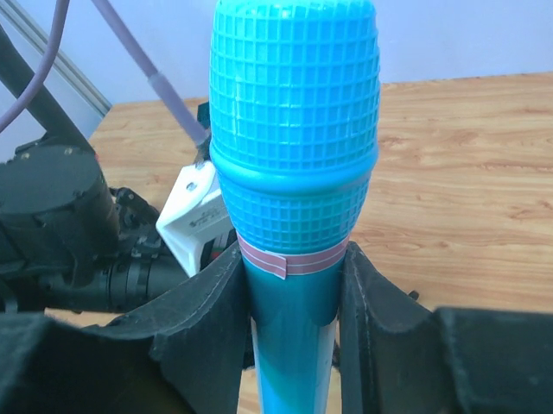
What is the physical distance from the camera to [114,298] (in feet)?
0.82

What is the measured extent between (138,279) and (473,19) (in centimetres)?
59.5

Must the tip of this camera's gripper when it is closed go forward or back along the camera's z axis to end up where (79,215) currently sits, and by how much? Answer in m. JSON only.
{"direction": "forward", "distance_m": 0.057}

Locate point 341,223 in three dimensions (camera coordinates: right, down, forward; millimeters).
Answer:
(17, 4, 97)

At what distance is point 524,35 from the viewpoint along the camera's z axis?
0.54 m

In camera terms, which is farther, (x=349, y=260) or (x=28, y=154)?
(x=28, y=154)

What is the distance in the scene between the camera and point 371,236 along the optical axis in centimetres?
52.1

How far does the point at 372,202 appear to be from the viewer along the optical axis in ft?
1.81

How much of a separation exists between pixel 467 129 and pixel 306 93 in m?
0.58

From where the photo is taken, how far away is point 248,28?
0.233ft

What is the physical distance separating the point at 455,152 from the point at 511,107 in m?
0.12

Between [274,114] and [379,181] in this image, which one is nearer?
[274,114]

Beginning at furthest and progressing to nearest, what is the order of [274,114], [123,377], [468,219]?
[468,219]
[274,114]
[123,377]

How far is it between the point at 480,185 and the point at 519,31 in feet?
0.83

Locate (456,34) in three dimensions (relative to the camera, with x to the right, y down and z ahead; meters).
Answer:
(0.289, -0.278, 0.569)

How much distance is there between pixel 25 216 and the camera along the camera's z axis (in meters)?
0.19

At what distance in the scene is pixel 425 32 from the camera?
583mm

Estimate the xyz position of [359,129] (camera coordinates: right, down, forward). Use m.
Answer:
(0.019, -0.017, 0.082)

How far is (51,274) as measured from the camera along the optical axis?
0.797 feet

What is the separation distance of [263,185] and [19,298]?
0.23 m

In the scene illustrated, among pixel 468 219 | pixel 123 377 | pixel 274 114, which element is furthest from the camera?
pixel 468 219

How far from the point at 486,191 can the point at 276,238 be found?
496 mm

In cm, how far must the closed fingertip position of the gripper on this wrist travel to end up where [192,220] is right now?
7.2

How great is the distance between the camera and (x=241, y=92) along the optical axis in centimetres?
7.7

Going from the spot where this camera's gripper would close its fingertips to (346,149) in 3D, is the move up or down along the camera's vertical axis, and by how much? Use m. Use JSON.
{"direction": "up", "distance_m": 0.030}

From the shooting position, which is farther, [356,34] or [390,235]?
[390,235]

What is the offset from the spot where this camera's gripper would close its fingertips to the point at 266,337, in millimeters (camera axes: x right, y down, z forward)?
(-9, 27, -24)
